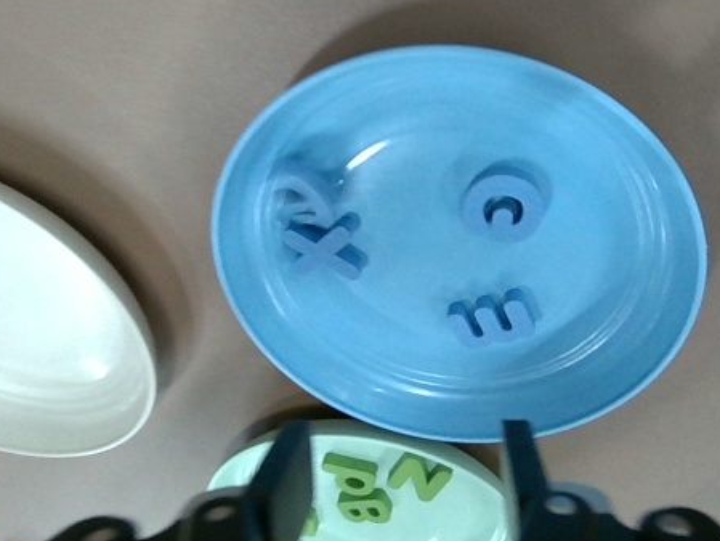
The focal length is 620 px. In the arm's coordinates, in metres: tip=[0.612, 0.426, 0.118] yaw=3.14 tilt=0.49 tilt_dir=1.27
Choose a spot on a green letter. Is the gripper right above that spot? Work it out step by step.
Green letter: at (409, 467)
Where the gripper would land: (459, 219)
Gap right in the image: about -0.027 m
Gap up in the image: about -0.162 m
Image right, in the arm's axes = (cos(yaw), sin(yaw)) = (cos(3.14), sin(3.14)) = (-1.000, 0.002)
Image up, in the arm's axes = (-sin(yaw), cos(yaw)) = (-0.002, -1.000)
Move = gap right * image right + gap up * image up = -0.027 * (-1.000, 0.002) + (-0.162) * (-0.002, -1.000) = (0.027, 0.162) m
New position = tip + move = (0.612, 0.426) + (0.027, 0.162) = (0.639, 0.588) m
Length of the move = sqrt(0.027^2 + 0.162^2) = 0.164 m
Lined up (within 0.02 m)? 0.164 >= 0.02, so no
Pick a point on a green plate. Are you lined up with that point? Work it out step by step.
Green plate: at (406, 527)
Where the gripper would land: (459, 219)
Gap right in the image: about -0.034 m
Gap up in the image: about -0.238 m
Image right, in the arm's axes = (cos(yaw), sin(yaw)) = (cos(3.14), sin(3.14)) = (-1.000, 0.002)
Image up, in the arm's axes = (-sin(yaw), cos(yaw)) = (-0.002, -1.000)
Move = gap right * image right + gap up * image up = -0.034 * (-1.000, 0.002) + (-0.238) * (-0.002, -1.000) = (0.034, 0.238) m
New position = tip + move = (0.612, 0.426) + (0.034, 0.238) = (0.646, 0.664) m
Length of the move = sqrt(0.034^2 + 0.238^2) = 0.240 m
Lined up (within 0.02 m)? 0.240 >= 0.02, so no
